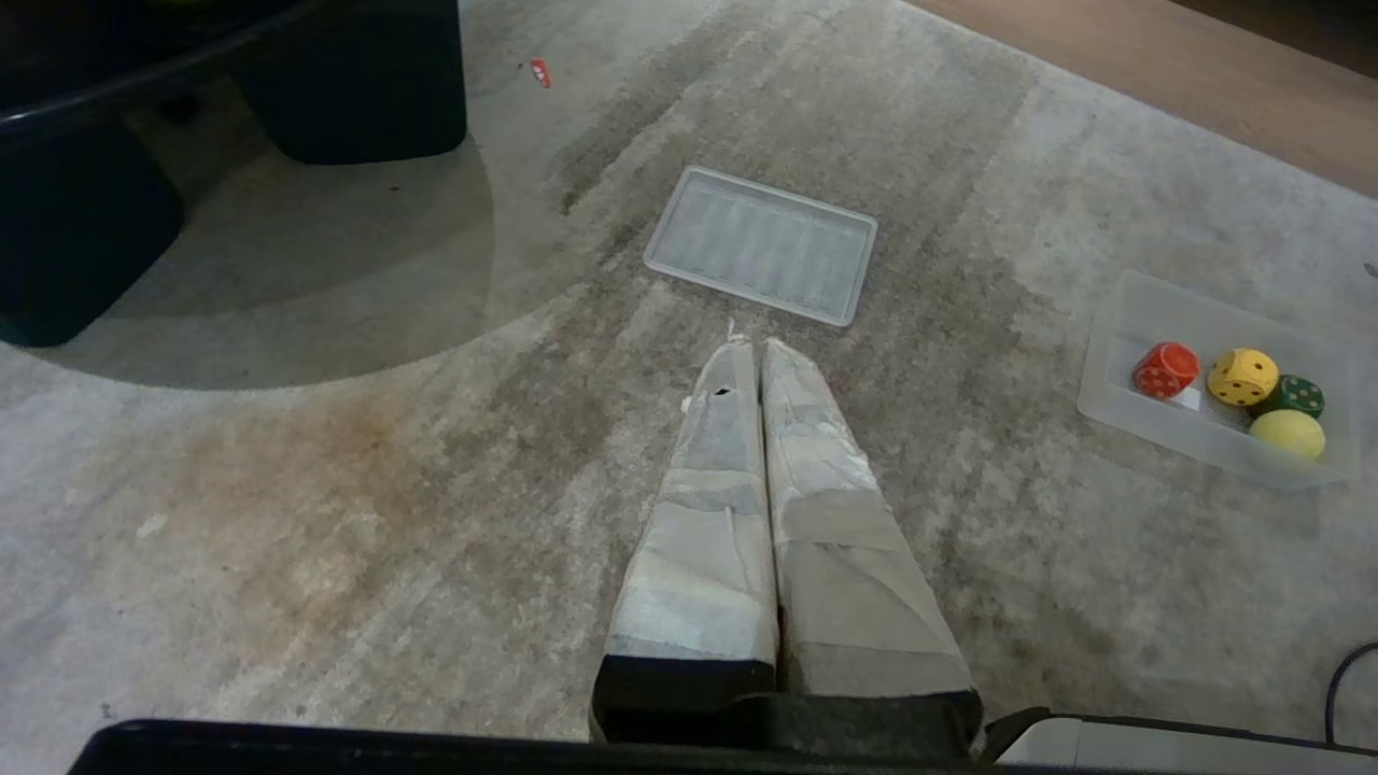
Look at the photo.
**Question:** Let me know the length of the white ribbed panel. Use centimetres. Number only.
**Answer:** 27.5

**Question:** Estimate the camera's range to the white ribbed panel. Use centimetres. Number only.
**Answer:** 90.2

